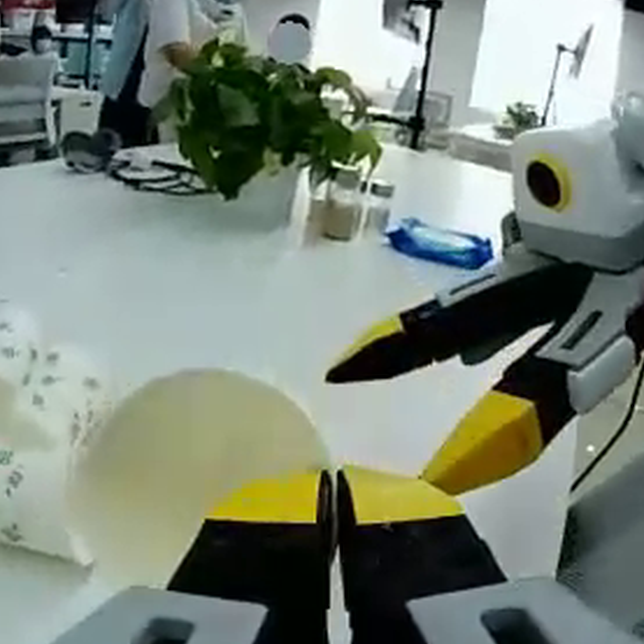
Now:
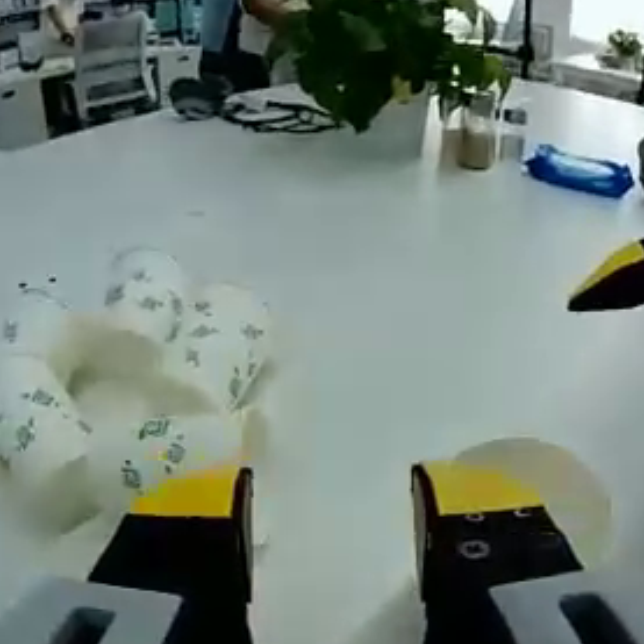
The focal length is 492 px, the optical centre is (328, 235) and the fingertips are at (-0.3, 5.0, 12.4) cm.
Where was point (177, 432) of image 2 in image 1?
[18, 462]
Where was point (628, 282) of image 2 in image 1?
[385, 353]
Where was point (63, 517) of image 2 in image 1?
out of view
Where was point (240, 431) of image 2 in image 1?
[74, 465]
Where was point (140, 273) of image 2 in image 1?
[4, 324]
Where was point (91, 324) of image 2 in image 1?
out of view
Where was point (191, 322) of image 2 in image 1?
[41, 371]
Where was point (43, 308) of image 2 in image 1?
out of view
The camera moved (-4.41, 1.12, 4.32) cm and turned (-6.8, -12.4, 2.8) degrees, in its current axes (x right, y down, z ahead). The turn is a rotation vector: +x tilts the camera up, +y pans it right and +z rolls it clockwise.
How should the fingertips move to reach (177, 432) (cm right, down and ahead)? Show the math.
Match in image 1: (18, 462)
Lens distortion: too large to triangulate
Estimated depth ≈ 21.3 cm
Right of the camera ≈ -7.2 cm
Down from the camera ≈ 9.4 cm
Offset = (right, down, depth) - fingertips = (-7.2, 9.4, 21.3) - (-0.3, 5.0, 12.4) = (-6.9, 4.4, 8.9) cm
If I closed now, would that point be between the fingertips? no
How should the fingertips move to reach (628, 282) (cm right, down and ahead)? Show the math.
Match in image 1: (385, 353)
Lens distortion: too large to triangulate
Estimated depth ≈ 21.4 cm
Right of the camera ≈ 15.2 cm
Down from the camera ≈ 2.4 cm
Offset = (right, down, depth) - fingertips = (15.2, 2.4, 21.4) - (-0.3, 5.0, 12.4) = (15.5, -2.6, 9.0) cm
If I closed now, would that point be between the fingertips? no
